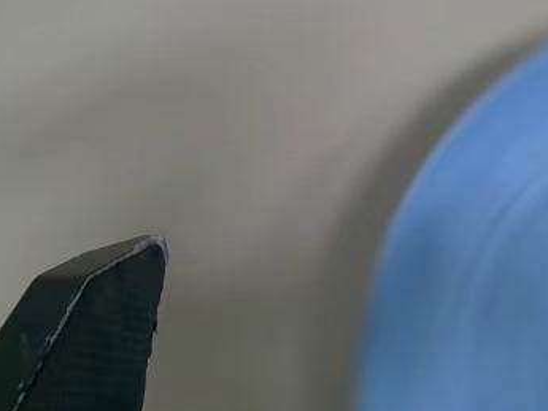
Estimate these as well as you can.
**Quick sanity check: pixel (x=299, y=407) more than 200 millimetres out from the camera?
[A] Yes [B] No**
[B] No

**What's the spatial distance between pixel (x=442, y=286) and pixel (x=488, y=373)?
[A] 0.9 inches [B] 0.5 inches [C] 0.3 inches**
[A] 0.9 inches

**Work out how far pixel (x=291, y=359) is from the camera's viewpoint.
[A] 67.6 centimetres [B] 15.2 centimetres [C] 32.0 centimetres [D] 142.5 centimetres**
[B] 15.2 centimetres

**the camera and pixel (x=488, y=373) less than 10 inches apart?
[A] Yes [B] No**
[A] Yes

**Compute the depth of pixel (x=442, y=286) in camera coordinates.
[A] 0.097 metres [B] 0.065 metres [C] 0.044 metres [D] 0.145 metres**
[D] 0.145 metres

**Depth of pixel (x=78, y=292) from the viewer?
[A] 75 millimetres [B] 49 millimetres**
[A] 75 millimetres

